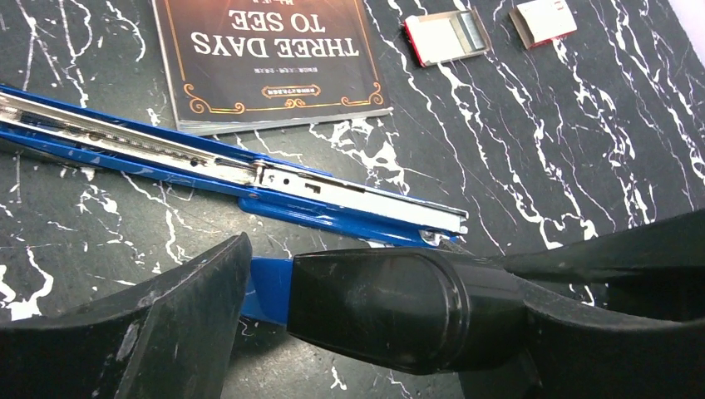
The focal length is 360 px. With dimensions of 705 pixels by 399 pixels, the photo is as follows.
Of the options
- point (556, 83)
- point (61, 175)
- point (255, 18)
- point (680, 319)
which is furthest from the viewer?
point (556, 83)

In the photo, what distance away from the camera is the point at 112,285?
0.609 feet

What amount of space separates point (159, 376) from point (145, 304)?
1.6 cm

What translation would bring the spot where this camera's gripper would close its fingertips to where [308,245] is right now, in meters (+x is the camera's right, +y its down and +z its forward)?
(-0.022, 0.009, 0.078)

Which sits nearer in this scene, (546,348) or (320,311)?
(546,348)

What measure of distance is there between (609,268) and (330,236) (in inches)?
5.82

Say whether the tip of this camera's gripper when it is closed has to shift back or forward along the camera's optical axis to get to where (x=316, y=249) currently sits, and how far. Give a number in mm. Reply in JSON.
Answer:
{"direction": "forward", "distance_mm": 80}

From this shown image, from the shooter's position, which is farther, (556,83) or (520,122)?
(556,83)

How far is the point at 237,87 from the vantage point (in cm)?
21.5

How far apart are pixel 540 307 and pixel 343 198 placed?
0.145 metres

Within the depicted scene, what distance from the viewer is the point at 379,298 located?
0.083 m

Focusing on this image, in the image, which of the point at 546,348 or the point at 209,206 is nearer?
the point at 546,348

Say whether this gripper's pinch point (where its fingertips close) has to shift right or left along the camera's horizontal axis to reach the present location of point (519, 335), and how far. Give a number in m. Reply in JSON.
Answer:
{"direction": "right", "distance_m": 0.040}

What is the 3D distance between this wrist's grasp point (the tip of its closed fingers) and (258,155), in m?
0.082

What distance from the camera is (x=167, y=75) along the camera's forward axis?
0.198 metres

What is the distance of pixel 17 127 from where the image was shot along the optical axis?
0.536 ft

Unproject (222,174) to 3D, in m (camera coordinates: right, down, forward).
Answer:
(-0.068, -0.015, 0.198)

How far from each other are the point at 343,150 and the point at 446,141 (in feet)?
0.289

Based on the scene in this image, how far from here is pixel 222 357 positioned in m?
0.119

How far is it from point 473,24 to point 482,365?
30.7 cm

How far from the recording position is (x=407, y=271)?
0.082 metres

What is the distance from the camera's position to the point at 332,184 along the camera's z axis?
0.214m

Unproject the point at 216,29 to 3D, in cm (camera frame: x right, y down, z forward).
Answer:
(-7.8, -10.5, 21.6)

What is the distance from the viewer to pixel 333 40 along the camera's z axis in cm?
25.2

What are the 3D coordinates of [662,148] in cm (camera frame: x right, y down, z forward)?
(34.8, -6.0, 39.0)

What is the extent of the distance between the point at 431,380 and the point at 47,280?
0.230 m

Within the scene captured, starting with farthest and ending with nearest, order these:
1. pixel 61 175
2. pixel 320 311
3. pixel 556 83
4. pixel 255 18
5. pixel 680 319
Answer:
pixel 556 83 > pixel 255 18 > pixel 61 175 > pixel 680 319 > pixel 320 311
